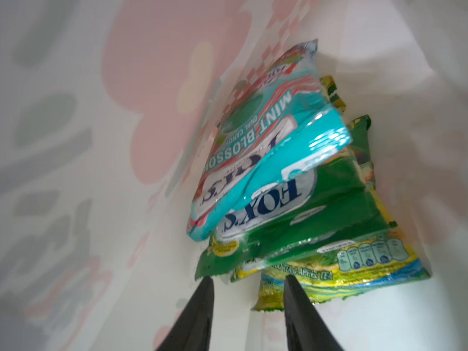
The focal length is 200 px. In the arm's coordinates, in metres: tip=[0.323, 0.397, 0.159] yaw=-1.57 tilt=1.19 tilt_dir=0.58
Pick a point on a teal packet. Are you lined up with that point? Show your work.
Teal packet: pixel (264, 146)
Going straight down, the gripper lands at: (321, 280)
Gap right in the picture ≈ 0.013 m, ignoring height (the point only appears left of the landing spot because of the viewpoint)
Gap up in the picture ≈ 0.068 m
Picture right, in the arm's axes = (cos(yaw), sin(yaw)) = (cos(-1.57), sin(-1.57)) = (0.001, -1.000)
Picture up, in the arm's axes = (-sin(yaw), cos(yaw)) = (1.000, 0.001)
Move = gap right · picture right + gap up · picture up = 0.013 · (0.001, -1.000) + 0.068 · (1.000, 0.001) = (0.068, -0.013) m
New position = tip + move = (0.323, 0.397) + (0.068, -0.013) = (0.391, 0.384) m
Distance to move = √(0.068² + (-0.013)²) = 0.069 m
Lined up (within 0.02 m)? 0.069 ≥ 0.02, so no
